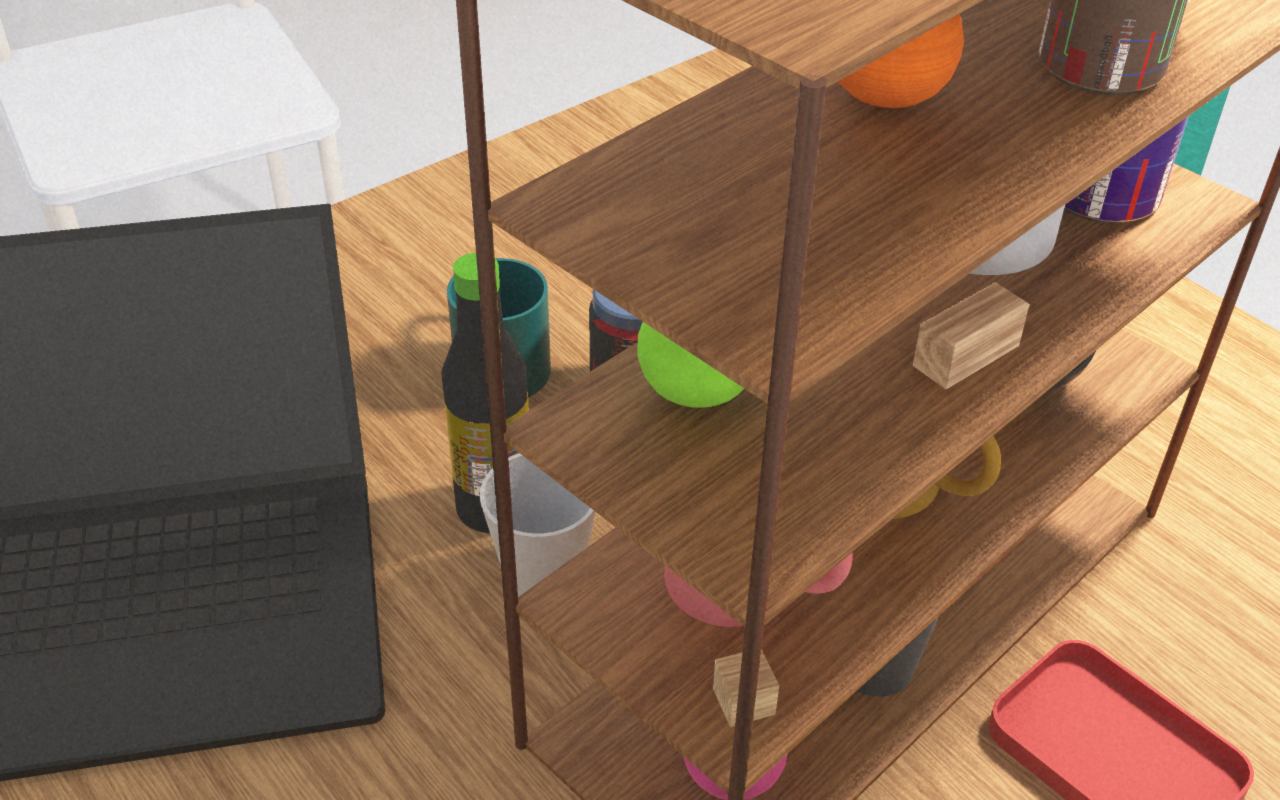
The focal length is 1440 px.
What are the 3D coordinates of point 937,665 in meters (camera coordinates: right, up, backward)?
(0.206, -0.184, -0.997)

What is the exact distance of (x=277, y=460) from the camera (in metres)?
1.103

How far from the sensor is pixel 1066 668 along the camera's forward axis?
99.9cm

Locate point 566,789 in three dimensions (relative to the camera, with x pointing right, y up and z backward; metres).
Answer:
(-0.047, -0.251, -0.927)

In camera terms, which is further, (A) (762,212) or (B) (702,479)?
(B) (702,479)

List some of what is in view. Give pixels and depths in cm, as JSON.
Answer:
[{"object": "tray", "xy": [1111, 734], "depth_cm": 96.0}]

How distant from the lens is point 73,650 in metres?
0.988

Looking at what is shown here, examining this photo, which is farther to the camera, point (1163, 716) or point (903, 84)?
point (1163, 716)

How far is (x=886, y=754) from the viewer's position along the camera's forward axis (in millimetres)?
944

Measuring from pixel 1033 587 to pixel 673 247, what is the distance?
535 millimetres

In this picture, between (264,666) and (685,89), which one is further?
(685,89)

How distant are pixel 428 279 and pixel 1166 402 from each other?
2.146 feet

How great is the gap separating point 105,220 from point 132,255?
1735 millimetres

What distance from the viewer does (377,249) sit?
134.7 cm

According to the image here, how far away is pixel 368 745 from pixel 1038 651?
46.8 cm

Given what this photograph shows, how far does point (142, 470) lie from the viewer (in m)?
1.087

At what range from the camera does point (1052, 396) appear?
991 mm

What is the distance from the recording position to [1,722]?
94.5 cm
